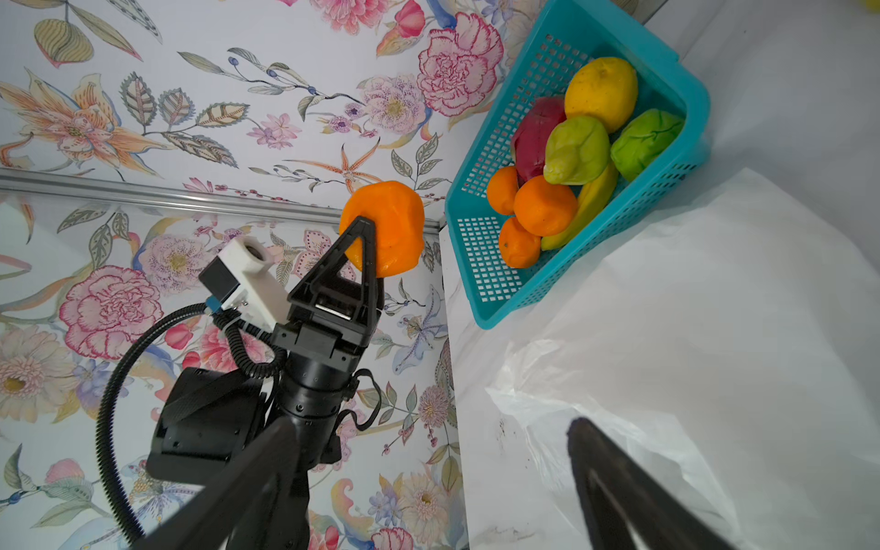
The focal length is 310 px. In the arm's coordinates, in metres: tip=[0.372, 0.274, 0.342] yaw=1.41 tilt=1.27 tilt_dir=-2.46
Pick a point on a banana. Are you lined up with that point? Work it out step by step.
Banana: pixel (585, 204)
Spot straight below the gripper: (847, 375)
Gap right in the image ≈ -0.163 m
Gap up in the image ≈ 0.179 m
Image right, in the arm's axes = (cos(yaw), sin(yaw)) = (cos(1.41), sin(1.41)) = (0.160, 0.987)
Image up, in the arm's axes = (-sin(yaw), cos(yaw)) = (-0.987, 0.160)
Move = gap right * image right + gap up * image up = -0.163 * (0.160, 0.987) + 0.179 * (-0.987, 0.160) = (-0.203, -0.132) m
New position = tip + move = (0.372, 0.274) + (-0.203, -0.132) = (0.169, 0.142) m
Length of the move = sqrt((-0.203)^2 + (-0.132)^2) = 0.242 m
Lined up (within 0.02 m)? 0.242 >= 0.02, so no
